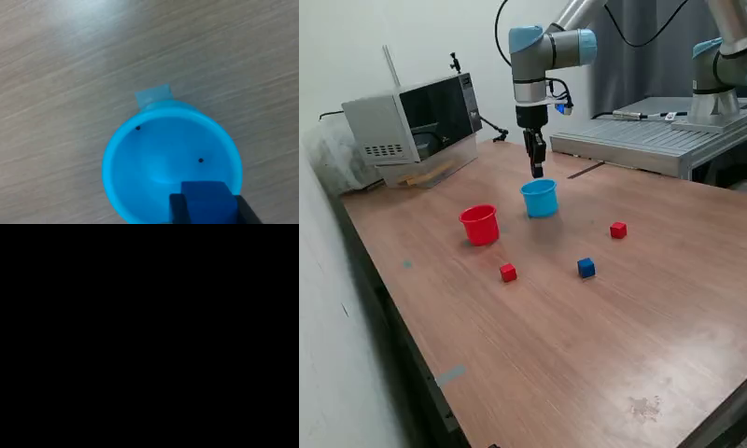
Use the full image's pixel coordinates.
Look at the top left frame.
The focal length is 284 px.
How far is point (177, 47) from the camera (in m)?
0.254
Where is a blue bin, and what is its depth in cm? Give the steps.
Pixel: (112, 161)
Opposite edges: (104, 184), (228, 135)
Apparent size = √((228 − 104)² + (184 − 135)²) = 133 px
Real size ≈ 9.7 cm
Depth = focal length × real size / apparent size = 284 × 9.7 / 133 = 20.7 cm
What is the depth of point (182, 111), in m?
0.193
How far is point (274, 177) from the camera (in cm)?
27.8
